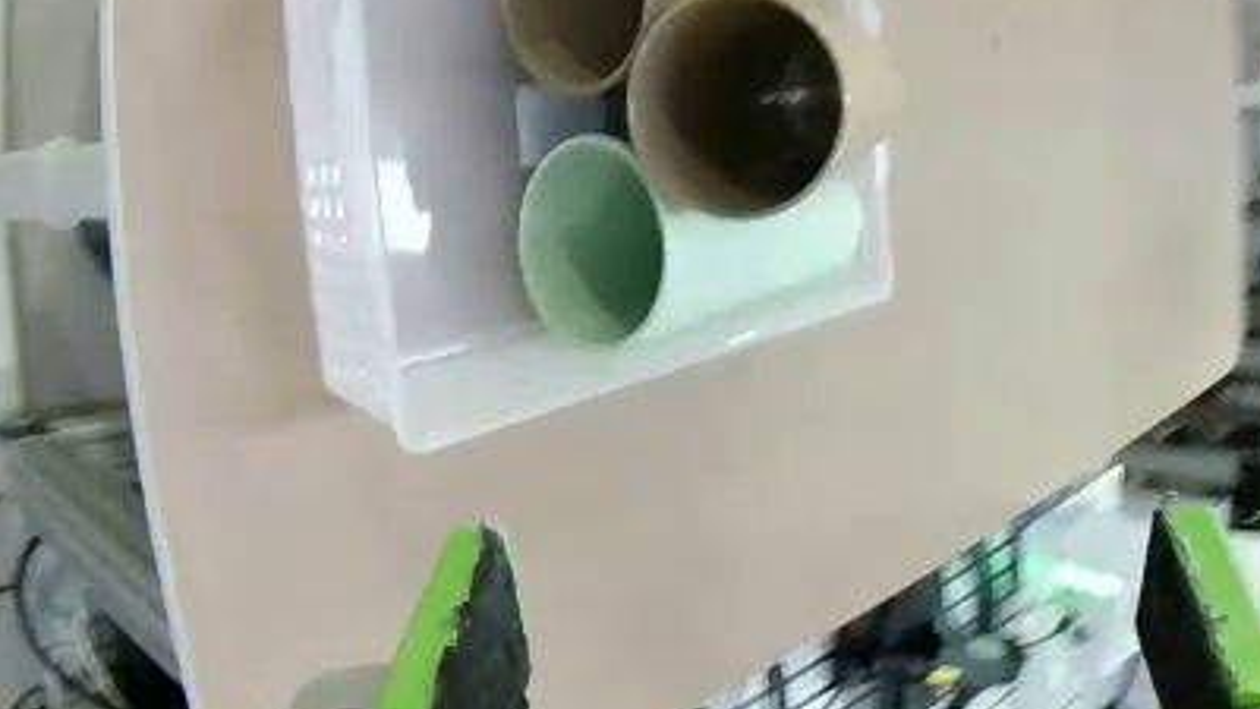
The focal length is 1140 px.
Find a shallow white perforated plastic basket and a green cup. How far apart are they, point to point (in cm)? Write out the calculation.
Shallow white perforated plastic basket: at (417, 124), depth ≈ 44.8 cm
Green cup: at (622, 266), depth ≈ 49.1 cm
Offset across the image ≈ 9.9 cm
Depth offset = 49.1 − 44.8 = 4.3 cm
Straight-line distance = √(offset across the image² + depth offset²) = √(9.9² + 4.3²) = 10.8 cm
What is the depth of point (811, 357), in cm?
64.2
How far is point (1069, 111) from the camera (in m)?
0.882
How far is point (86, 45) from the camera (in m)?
1.019
